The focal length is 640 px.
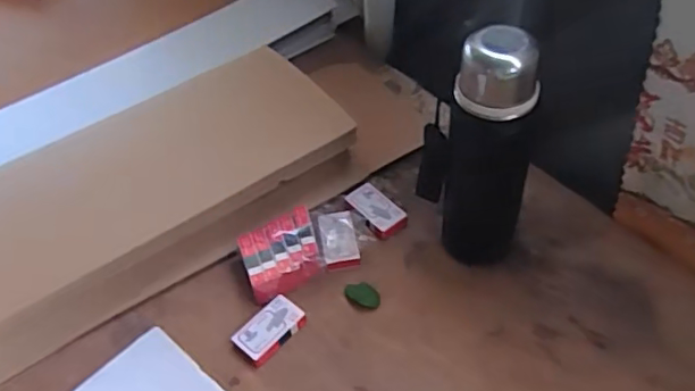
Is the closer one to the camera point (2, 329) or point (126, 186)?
point (2, 329)

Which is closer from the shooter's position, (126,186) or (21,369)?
(21,369)

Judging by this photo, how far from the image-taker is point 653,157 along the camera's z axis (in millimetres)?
638

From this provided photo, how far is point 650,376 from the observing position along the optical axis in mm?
591

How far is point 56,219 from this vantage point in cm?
67.7

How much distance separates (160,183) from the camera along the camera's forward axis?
27.24 inches

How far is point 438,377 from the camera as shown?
1.985 ft

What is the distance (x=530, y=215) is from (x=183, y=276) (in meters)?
0.383

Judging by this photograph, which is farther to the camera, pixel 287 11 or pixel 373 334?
pixel 287 11

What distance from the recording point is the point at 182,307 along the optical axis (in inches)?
26.36

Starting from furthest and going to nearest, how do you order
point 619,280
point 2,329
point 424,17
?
point 424,17 → point 619,280 → point 2,329

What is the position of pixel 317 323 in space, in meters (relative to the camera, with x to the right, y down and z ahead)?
(-0.030, 0.128, 0.646)

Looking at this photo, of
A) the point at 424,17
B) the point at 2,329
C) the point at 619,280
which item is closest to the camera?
the point at 2,329

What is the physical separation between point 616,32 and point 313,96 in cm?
32.8

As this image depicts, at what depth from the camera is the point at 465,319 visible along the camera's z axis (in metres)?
0.639

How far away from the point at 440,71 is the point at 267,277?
407 millimetres

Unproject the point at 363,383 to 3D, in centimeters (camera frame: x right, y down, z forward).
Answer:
(1.6, 17.7, 60.7)

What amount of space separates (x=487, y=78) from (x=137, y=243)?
1.264ft

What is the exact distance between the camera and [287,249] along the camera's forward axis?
669 mm

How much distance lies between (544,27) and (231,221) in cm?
40.3

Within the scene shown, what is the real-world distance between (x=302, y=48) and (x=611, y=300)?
0.541 meters

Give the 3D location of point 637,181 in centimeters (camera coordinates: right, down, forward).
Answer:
(30.1, -1.5, 66.8)

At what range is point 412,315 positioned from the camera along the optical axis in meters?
0.648
